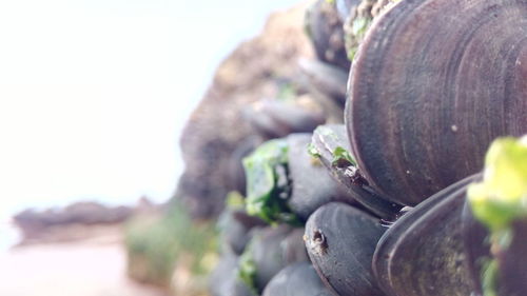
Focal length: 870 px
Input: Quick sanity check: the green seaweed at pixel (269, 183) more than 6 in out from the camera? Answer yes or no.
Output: yes
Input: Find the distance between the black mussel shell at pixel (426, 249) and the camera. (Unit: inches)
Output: about 6.0 in
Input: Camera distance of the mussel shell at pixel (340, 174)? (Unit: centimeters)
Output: about 18.3 cm
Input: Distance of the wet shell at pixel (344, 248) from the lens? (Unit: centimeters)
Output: about 18.6 cm
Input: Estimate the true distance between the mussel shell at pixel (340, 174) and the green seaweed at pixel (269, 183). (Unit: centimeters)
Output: about 6.6 cm
